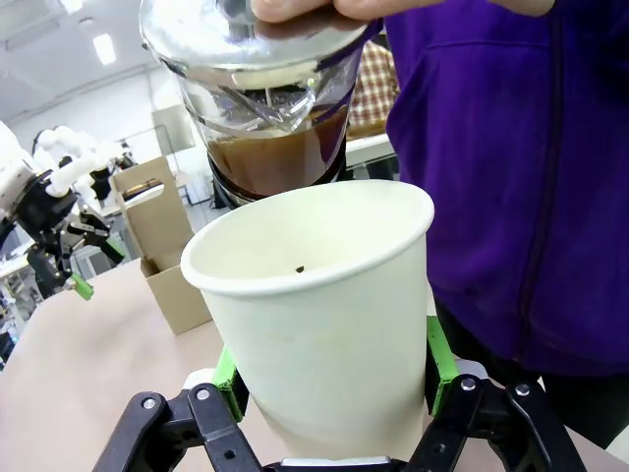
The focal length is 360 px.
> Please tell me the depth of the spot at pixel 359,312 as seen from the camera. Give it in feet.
0.3
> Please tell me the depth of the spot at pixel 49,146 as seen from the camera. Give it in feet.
5.3
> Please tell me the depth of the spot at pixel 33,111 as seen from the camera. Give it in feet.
14.5
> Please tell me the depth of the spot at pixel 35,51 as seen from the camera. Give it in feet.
7.9
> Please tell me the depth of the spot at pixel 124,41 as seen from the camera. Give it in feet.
11.6
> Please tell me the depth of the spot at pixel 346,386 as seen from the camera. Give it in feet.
0.3
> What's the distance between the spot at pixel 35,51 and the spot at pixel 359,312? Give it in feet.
13.6
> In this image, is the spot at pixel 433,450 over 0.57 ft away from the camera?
no
